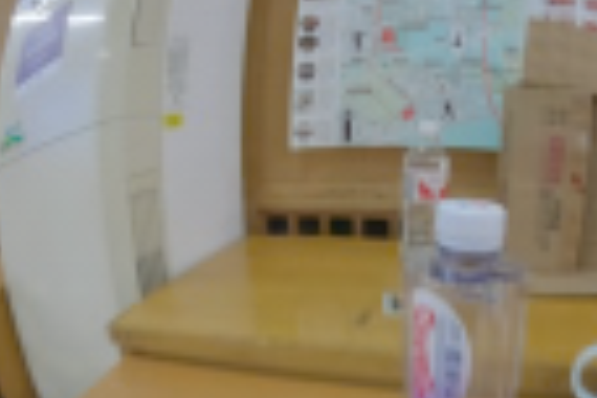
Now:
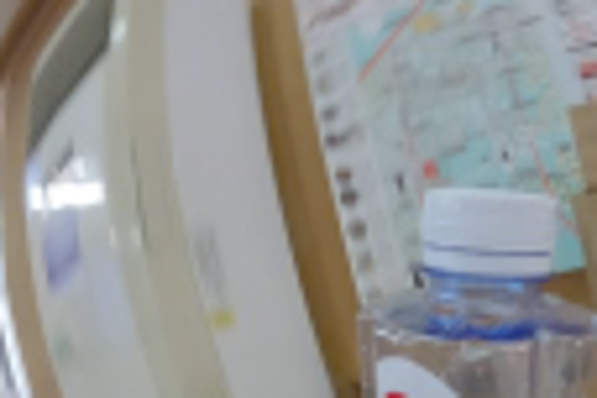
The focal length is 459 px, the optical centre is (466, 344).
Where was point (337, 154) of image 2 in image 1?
[310, 4]
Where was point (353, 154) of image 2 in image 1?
[324, 7]
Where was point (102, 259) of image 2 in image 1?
[84, 54]
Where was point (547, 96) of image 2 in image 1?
[511, 6]
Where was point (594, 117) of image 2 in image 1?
[546, 32]
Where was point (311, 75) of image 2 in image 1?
out of view
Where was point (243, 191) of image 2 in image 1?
[220, 17]
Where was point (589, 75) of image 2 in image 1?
[554, 1]
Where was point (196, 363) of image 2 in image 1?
[141, 156]
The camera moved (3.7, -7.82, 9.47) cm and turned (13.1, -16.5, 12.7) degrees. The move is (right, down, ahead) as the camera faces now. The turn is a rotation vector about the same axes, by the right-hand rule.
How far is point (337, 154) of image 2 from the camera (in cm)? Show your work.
Match in image 1: (310, 4)
Lens distortion: too large to triangulate
Depth by eye ≈ 81.2 cm
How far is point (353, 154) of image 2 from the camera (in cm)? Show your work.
Match in image 1: (324, 7)
Lens distortion: too large to triangulate
Depth by eye ≈ 80.7 cm
